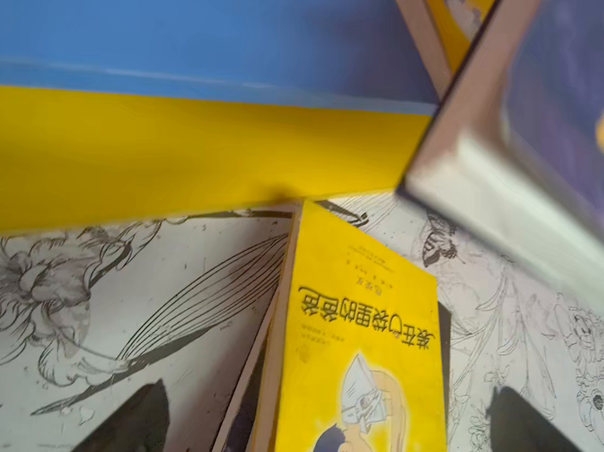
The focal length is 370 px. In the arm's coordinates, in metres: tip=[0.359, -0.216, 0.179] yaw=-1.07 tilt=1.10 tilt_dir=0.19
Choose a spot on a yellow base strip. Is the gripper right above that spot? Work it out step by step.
Yellow base strip: at (133, 148)
Going straight down, the gripper lands at: (172, 428)
Offset right in the image ≈ -0.061 m
Offset up in the image ≈ 0.158 m
Image right, in the arm's axes = (cos(yaw), sin(yaw)) = (cos(-1.07), sin(-1.07)) = (0.480, -0.877)
Image up, in the arm's axes = (-sin(yaw), cos(yaw)) = (0.877, 0.480)
Move = offset right × image right + offset up × image up = -0.061 × (0.480, -0.877) + 0.158 × (0.877, 0.480) = (0.109, 0.129) m
Goal = tip + move = (0.359, -0.216) + (0.109, 0.129) = (0.468, -0.087) m
Distance to move = √(0.109² + 0.129²) = 0.169 m
Lined up (within 0.02 m)? 0.169 ≥ 0.02, so no
